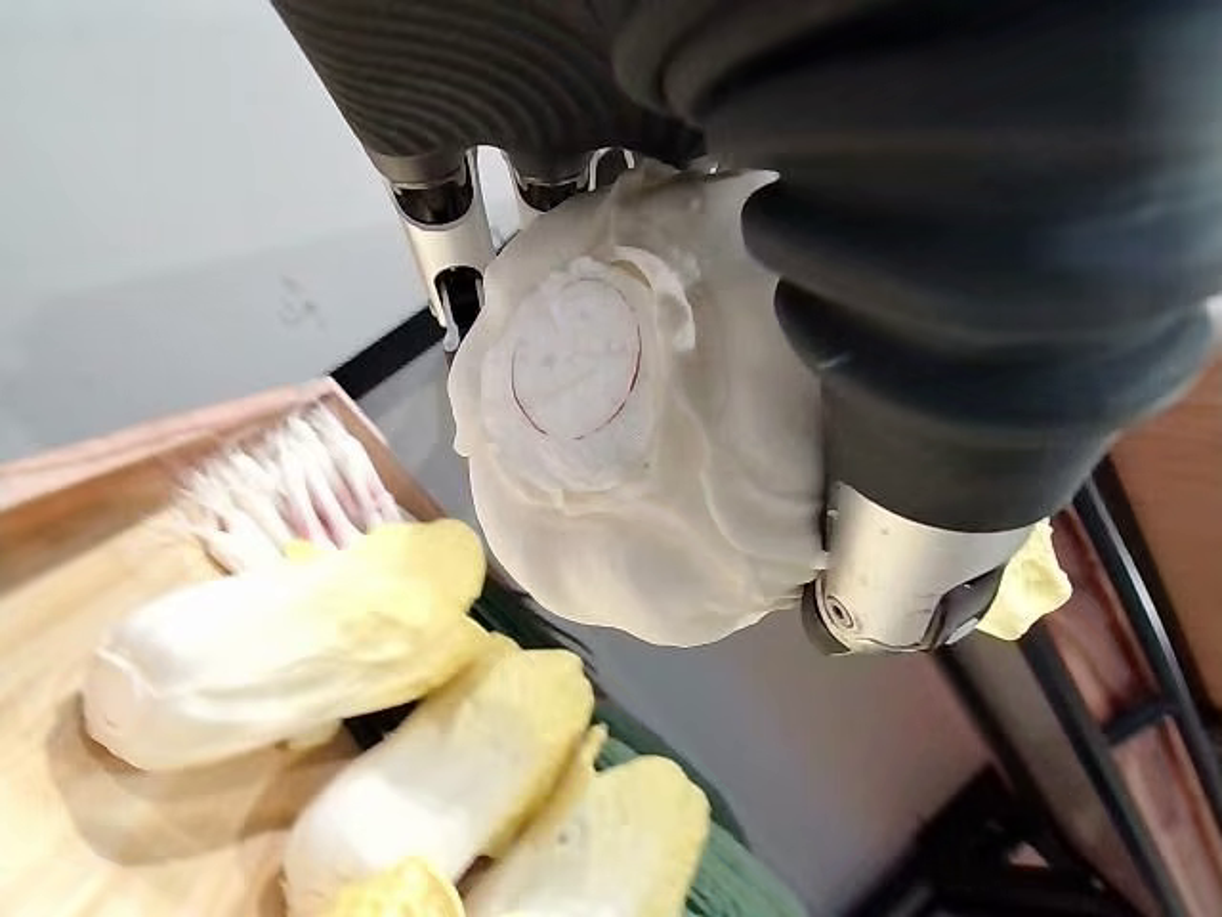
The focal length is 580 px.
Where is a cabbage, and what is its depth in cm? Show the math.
Position in the image: (631, 480)
Opposite edges: (589, 197), (687, 647)
Size in pixels = √((687 − 589)² + (647 − 197)²) = 461 px
Real size ≈ 8.0 cm
Depth = focal length × real size ÷ size in pixels = 580 × 8.0 ÷ 461 = 10.1 cm
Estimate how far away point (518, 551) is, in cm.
10.6
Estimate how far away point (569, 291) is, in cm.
9.4
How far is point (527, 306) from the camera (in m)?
0.097
